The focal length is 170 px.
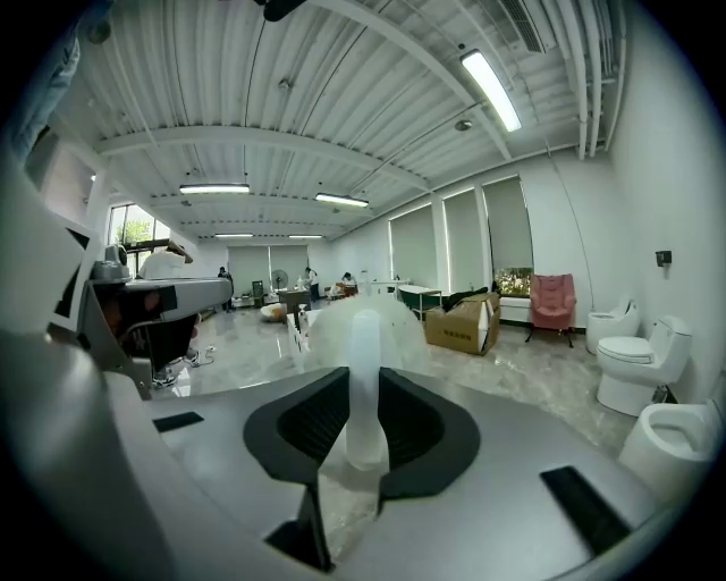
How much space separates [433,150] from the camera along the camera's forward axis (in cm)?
218.9

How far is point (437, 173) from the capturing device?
9.374 ft

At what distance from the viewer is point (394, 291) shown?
4.054 m

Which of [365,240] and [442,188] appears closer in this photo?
[442,188]

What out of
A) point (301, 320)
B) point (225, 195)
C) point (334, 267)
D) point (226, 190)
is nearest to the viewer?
point (301, 320)

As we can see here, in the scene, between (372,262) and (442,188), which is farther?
(372,262)

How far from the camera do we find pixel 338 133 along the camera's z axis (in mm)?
1831

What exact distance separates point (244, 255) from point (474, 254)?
6.962 m

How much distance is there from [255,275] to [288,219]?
250.8 cm

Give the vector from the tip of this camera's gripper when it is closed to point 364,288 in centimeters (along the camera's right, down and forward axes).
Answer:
(-1.3, 10.0, 514.9)

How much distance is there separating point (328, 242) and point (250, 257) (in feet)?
9.756

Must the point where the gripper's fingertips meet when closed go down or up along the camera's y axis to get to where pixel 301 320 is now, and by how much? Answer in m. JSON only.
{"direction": "down", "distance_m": 0.191}

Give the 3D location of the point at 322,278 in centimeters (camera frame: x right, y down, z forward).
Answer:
(-159.4, -19.6, 628.4)

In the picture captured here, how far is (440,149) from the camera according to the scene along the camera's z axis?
2145 mm

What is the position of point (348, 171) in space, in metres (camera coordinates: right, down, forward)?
(-0.304, -2.056, 2.814)

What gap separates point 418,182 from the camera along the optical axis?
3.002 meters

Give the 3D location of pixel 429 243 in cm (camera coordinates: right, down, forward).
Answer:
(145.6, -92.0, 370.9)

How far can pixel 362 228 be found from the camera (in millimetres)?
5762

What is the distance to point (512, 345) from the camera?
66.70 inches

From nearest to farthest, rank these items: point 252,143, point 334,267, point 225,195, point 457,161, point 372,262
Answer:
point 252,143 < point 457,161 < point 225,195 < point 372,262 < point 334,267

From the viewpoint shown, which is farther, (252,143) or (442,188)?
(442,188)

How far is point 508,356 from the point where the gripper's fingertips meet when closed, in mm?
2216

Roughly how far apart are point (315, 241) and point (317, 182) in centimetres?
319.4

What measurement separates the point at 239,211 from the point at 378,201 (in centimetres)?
370.0

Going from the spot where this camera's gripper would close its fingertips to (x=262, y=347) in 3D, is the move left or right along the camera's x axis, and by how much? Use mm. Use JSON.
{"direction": "left", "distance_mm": 1541}

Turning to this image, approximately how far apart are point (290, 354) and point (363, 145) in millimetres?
3139

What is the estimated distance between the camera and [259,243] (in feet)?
18.176
